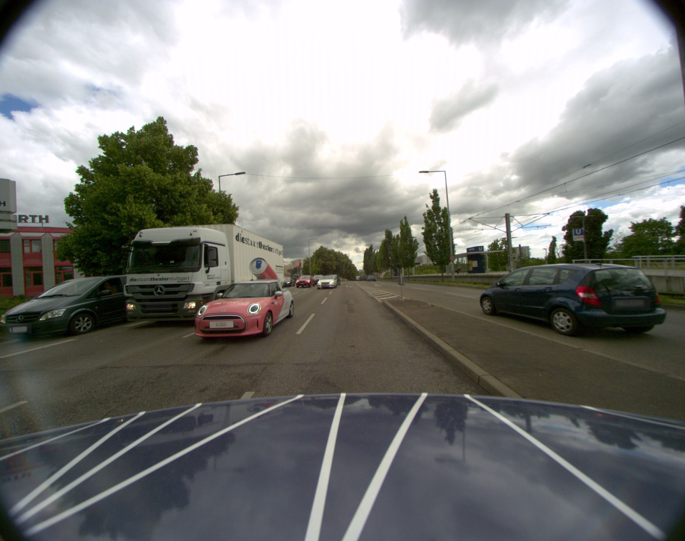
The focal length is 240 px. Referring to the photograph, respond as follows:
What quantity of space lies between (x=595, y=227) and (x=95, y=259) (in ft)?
200

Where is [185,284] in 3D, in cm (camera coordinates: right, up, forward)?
(-490, -36, 743)

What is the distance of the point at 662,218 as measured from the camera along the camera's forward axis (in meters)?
52.2

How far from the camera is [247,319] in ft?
18.2

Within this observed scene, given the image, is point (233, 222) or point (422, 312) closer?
point (422, 312)

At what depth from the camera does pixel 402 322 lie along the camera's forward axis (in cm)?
724

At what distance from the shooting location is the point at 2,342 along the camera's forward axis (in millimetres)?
6691

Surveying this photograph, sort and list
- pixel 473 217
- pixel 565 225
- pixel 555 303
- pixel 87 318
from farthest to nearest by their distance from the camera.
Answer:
1. pixel 565 225
2. pixel 473 217
3. pixel 87 318
4. pixel 555 303

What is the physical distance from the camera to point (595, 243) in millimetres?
39257

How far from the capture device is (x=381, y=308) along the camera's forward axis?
10604 mm

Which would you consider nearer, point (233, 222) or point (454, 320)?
point (454, 320)

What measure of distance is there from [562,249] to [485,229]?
35.7m

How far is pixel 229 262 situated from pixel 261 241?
11.9ft

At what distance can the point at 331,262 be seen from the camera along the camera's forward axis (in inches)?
2919

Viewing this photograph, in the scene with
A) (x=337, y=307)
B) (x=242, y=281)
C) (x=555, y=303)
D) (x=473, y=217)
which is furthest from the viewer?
(x=473, y=217)

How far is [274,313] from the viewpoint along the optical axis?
6.62m

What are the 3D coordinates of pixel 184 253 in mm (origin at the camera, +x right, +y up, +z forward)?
(-6239, 770, 9430)

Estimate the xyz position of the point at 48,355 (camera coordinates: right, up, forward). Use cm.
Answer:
(-687, -192, 560)

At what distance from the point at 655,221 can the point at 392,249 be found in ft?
199

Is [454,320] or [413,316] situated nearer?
[454,320]

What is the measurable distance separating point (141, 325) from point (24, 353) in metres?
2.28

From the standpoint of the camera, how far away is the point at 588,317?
185 inches

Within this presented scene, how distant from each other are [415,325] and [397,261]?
35.7 metres
